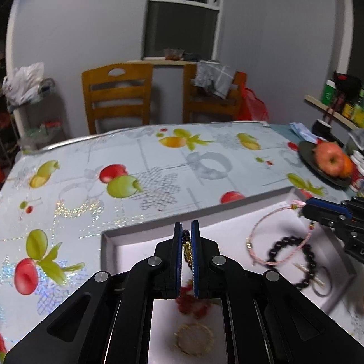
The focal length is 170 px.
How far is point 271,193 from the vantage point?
237 millimetres

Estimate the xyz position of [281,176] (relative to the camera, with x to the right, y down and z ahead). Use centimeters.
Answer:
(21.7, -1.4, 33.0)

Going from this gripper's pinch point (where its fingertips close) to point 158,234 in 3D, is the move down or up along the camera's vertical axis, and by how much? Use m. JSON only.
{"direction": "down", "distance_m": 0.027}

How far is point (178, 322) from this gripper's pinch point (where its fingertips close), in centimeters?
10.4

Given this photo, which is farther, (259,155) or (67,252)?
(259,155)

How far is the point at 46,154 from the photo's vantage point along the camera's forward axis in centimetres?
32.4

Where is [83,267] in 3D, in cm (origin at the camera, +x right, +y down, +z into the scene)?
(-12.1, 10.3, 16.5)

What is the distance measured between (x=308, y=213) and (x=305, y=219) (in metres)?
0.106

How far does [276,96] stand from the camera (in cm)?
99.0

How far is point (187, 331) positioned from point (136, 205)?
18.2 cm

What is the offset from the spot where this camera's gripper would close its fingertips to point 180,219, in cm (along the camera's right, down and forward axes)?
(-0.6, 0.6, 6.7)

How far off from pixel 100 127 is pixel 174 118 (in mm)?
539

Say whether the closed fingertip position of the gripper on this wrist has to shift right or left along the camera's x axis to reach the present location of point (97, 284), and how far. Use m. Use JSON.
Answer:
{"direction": "left", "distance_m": 0.043}

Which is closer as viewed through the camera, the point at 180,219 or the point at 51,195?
the point at 180,219

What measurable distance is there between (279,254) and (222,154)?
23.9 centimetres

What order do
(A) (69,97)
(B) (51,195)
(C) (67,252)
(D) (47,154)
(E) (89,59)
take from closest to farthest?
(C) (67,252) → (B) (51,195) → (D) (47,154) → (E) (89,59) → (A) (69,97)

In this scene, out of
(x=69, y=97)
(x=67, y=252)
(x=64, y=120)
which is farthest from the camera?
(x=64, y=120)

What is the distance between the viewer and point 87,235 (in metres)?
0.199

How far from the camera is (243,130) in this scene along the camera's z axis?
0.475m

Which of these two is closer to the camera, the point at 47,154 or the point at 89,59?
the point at 47,154

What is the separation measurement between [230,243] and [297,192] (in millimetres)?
150

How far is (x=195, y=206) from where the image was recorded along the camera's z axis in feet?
0.834

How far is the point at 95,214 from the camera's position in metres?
0.224

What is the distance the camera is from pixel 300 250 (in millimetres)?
196

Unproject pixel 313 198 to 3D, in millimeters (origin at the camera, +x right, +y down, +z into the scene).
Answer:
(148, 19, 153)

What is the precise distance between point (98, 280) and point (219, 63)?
122.3 cm

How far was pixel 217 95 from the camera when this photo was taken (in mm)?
974
